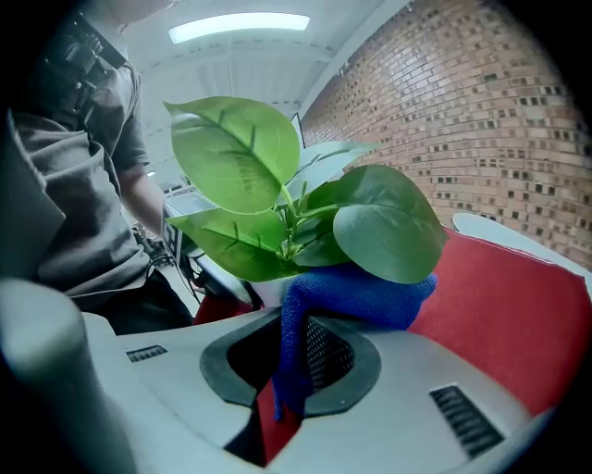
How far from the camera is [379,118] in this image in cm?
118.9

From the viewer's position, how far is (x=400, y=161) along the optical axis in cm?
119.1

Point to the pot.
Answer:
(267, 291)

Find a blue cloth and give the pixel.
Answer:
[357,296]

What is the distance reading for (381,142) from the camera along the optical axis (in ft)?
4.320

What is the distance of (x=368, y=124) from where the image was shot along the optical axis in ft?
4.500

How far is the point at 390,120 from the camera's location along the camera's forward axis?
1.080m

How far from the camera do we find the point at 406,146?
1.051 meters

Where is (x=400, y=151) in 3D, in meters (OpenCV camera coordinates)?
(1.151, -0.910, 1.130)

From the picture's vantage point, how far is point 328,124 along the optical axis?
6.897ft

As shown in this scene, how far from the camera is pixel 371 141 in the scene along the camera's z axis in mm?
1449
